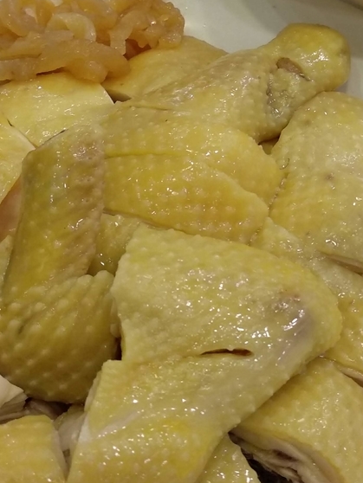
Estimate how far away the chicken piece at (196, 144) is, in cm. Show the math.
Endpoints: (103, 122), (281, 173)
Physical span: about 5.3 cm
Span in pixels = sqrt((281 - 103)^2 + (173 - 122)^2) = 185 px
Focal length: about 780 px
Distance from the camera = focal length * physical span / span in pixels = 780 * 5.3 / 185 = 22.3 cm
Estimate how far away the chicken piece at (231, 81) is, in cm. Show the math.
Endpoints: (159, 108), (328, 27)
Physical span: about 6.2 cm
Span in pixels = sqrt((328 - 159)^2 + (108 - 27)^2) = 187 px
Distance from the camera = focal length * physical span / span in pixels = 780 * 6.2 / 187 = 25.9 cm
